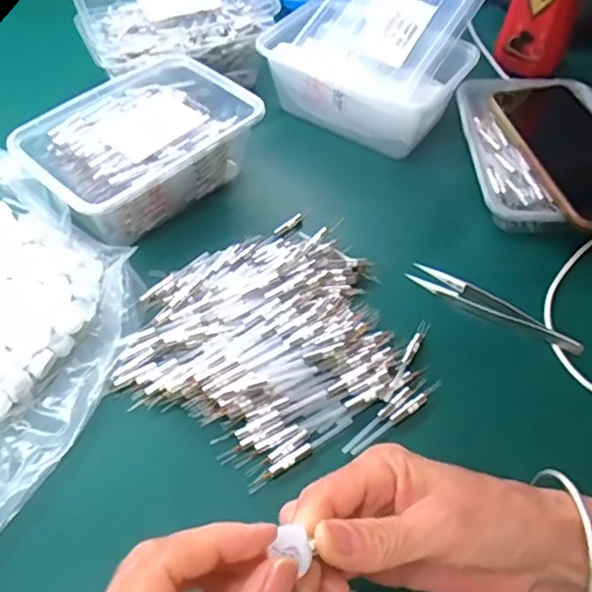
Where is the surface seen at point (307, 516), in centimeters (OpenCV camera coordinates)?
(0.5, 9.2, 25.3)

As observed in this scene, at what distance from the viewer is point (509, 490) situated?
0.879 feet

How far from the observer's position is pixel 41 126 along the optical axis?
46.3cm

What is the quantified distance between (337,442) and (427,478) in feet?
0.336

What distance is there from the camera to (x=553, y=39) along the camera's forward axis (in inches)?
22.61

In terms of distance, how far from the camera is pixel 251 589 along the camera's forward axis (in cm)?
21.0

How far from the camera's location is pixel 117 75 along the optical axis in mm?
525

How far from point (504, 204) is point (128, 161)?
0.933 ft

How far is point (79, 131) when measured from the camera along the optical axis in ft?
1.530

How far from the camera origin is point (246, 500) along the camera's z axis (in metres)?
0.347

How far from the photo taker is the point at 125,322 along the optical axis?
1.331ft

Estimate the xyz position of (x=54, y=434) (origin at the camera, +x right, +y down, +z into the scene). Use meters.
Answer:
(-0.147, 0.084, 0.366)

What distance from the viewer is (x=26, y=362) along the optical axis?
1.266 ft

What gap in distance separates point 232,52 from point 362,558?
0.470 meters

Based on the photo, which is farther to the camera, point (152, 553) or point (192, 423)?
point (192, 423)

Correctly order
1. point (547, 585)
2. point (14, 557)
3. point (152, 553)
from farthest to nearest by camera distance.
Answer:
point (14, 557) → point (547, 585) → point (152, 553)

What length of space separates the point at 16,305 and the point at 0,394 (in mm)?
69

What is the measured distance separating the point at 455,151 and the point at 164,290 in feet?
0.884

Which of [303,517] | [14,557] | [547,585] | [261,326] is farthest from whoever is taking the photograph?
[261,326]

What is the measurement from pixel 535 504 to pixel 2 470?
0.291m

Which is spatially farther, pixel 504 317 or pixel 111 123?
pixel 111 123

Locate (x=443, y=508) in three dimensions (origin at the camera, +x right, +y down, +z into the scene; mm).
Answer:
(61, 88, 252)
